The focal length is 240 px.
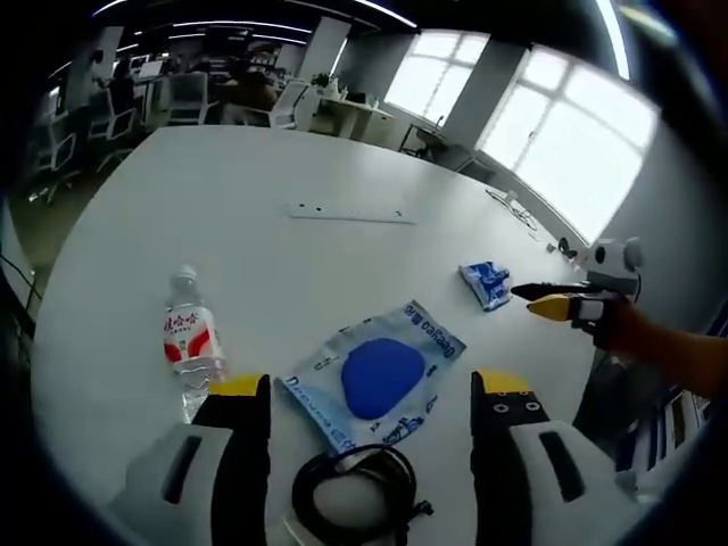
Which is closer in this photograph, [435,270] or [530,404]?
[530,404]

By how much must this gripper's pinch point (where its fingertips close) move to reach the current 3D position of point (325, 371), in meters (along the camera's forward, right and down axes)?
(0.094, -0.042, 0.049)

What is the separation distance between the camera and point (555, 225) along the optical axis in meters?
1.787

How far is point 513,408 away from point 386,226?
1.435 ft

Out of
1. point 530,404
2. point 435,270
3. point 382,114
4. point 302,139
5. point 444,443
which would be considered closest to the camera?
point 530,404

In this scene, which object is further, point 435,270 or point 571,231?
point 571,231

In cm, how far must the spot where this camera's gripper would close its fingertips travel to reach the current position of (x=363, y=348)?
13.2

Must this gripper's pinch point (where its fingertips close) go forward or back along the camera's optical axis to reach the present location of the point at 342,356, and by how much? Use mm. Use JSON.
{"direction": "forward", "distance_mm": 113}

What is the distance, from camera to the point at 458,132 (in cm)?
258.3

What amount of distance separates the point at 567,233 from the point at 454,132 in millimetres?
1904

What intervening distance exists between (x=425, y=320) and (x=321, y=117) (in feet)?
17.930

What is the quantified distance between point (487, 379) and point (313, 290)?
0.243 m

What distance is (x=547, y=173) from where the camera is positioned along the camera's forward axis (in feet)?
5.918

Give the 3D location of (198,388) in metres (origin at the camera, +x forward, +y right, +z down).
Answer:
(0.124, -0.124, 0.085)

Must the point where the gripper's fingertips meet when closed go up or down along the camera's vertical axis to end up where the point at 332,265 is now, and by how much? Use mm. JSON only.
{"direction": "up", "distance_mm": 57}

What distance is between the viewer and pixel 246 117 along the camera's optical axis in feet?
5.530

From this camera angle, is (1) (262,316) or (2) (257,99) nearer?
(1) (262,316)

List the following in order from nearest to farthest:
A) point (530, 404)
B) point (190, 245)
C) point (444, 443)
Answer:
point (530, 404)
point (444, 443)
point (190, 245)

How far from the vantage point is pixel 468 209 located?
32.10 inches

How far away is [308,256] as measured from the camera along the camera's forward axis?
33.7cm

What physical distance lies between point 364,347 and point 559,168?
260.9cm

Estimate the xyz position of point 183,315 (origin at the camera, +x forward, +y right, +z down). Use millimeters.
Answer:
(151, -154, 37)

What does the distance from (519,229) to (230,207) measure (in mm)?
1173

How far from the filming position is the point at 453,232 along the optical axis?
595mm

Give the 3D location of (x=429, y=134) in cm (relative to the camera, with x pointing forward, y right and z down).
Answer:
(261.6, 73.9, -170.7)

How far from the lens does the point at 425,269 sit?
1.402 feet

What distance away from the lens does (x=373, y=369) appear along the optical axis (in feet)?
0.778
